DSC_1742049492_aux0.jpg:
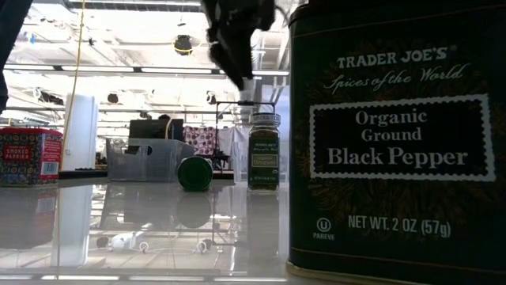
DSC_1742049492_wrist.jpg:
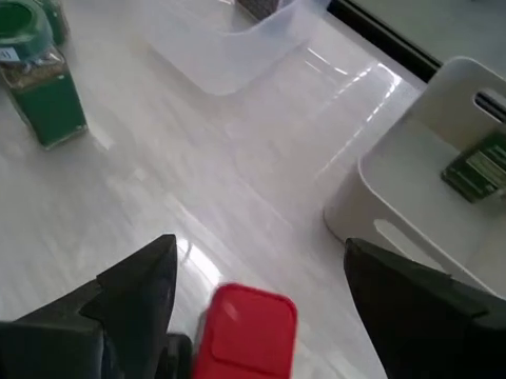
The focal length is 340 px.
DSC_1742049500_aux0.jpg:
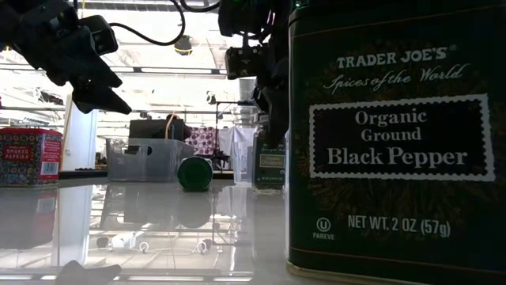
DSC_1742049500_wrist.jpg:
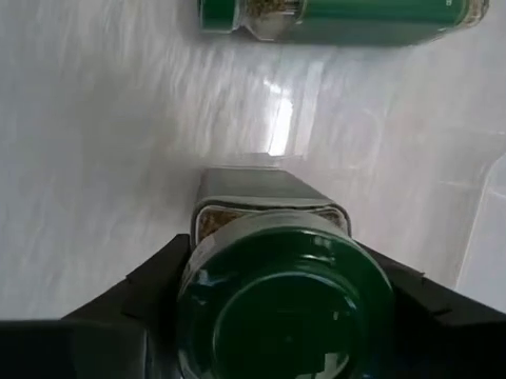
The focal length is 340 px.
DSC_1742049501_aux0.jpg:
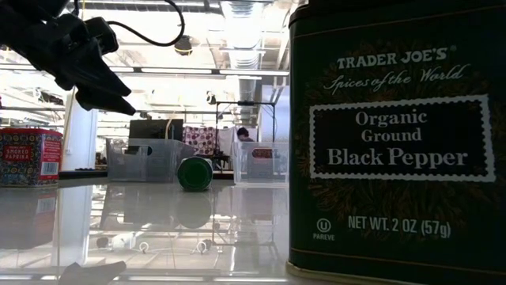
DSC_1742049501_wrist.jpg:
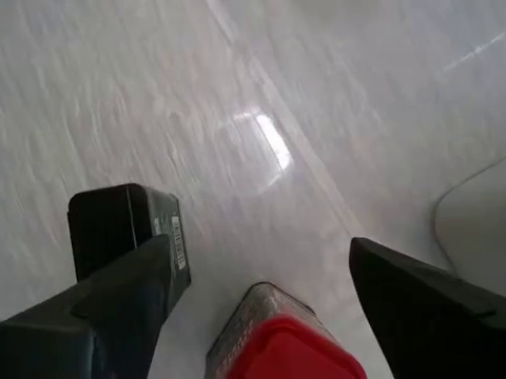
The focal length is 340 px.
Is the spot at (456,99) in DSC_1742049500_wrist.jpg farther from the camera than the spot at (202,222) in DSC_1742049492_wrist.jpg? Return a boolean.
False

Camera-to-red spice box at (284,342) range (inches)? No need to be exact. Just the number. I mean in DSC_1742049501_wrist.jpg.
5

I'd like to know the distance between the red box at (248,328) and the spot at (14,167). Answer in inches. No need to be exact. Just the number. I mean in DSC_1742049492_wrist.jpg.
10

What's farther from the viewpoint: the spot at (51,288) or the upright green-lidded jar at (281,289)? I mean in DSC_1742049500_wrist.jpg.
spot at (51,288)

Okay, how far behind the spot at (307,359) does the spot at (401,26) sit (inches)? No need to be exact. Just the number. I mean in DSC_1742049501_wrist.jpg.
4

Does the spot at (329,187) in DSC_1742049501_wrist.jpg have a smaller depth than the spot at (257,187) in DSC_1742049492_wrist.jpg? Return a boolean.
True

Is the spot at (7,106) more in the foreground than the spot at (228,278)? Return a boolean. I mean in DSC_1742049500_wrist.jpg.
False

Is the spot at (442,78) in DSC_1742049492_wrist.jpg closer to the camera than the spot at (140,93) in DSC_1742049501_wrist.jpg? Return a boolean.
False

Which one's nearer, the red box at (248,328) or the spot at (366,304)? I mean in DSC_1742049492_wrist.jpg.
spot at (366,304)

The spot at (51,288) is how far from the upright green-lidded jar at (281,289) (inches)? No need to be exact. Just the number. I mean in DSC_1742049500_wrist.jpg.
6

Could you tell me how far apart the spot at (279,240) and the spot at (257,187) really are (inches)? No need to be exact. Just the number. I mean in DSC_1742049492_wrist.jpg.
2

